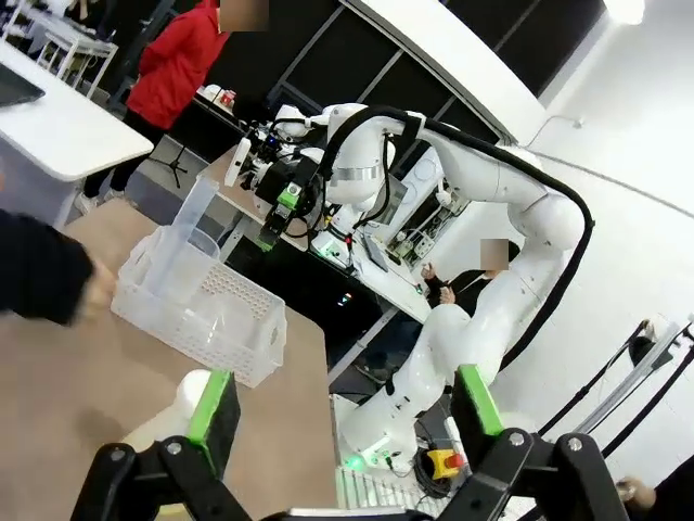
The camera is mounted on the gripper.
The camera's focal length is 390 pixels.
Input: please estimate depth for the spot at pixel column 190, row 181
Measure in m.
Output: ~3.8 metres
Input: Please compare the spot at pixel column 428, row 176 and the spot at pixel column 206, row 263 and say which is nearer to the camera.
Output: the spot at pixel column 206, row 263
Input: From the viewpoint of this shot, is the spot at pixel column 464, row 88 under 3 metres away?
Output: nope
